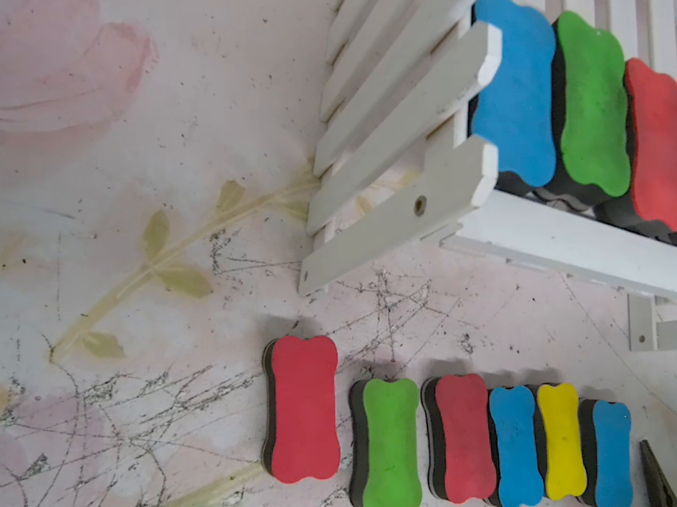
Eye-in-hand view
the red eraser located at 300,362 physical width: 3.5 centimetres
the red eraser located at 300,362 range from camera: 25.8 centimetres
